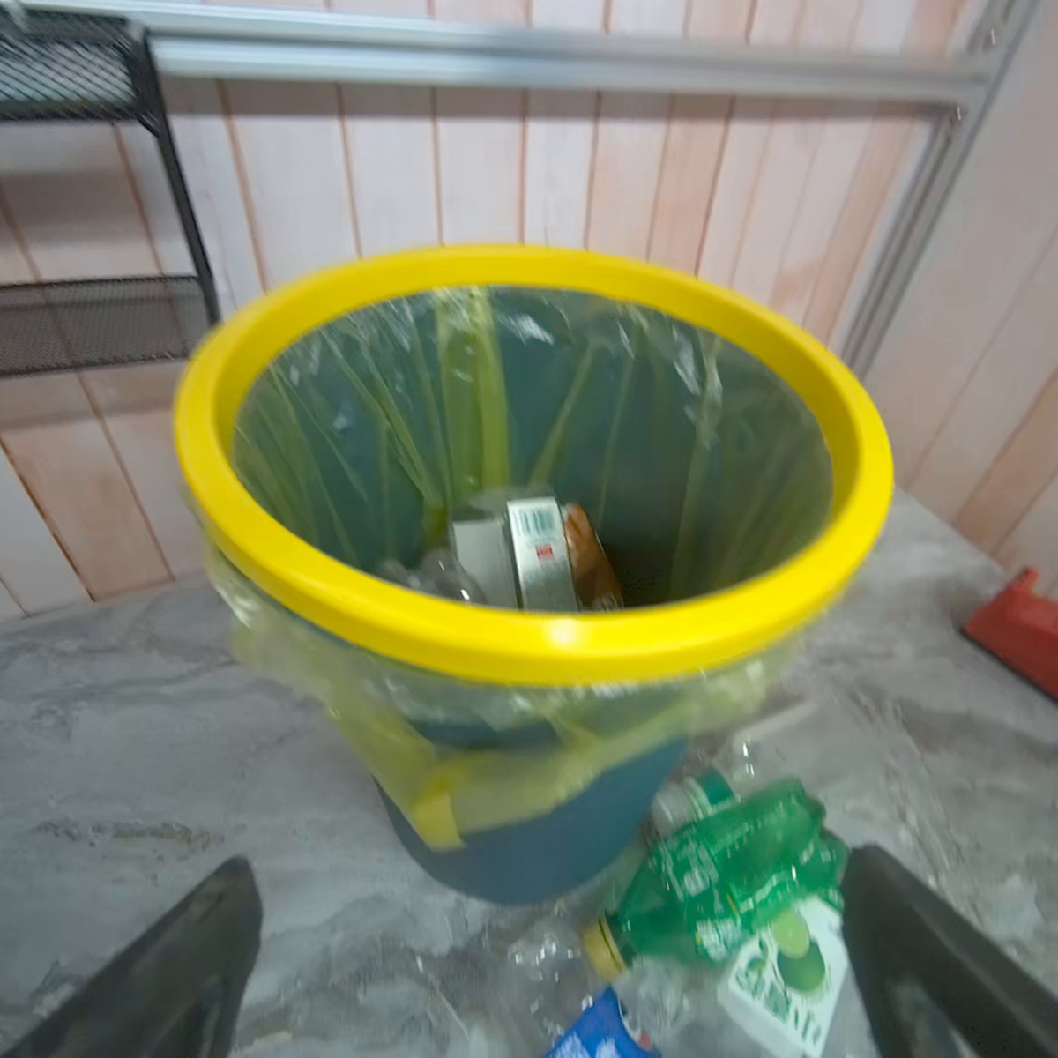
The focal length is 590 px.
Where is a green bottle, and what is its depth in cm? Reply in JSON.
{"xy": [758, 857], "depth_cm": 34.4}
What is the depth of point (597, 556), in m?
0.37
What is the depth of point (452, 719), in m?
0.15
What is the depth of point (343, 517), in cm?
31.5
